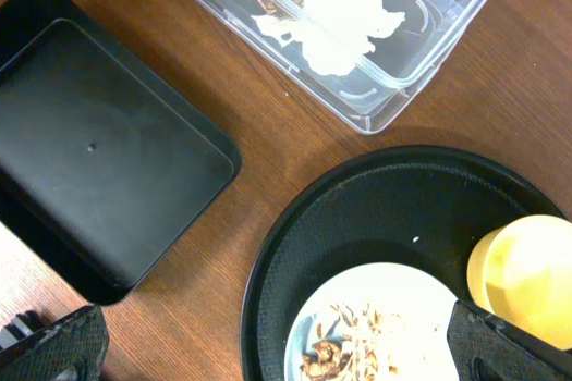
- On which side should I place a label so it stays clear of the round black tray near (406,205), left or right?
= left
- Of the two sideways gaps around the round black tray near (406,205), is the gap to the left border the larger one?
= yes
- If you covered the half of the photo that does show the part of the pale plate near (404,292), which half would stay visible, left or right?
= left
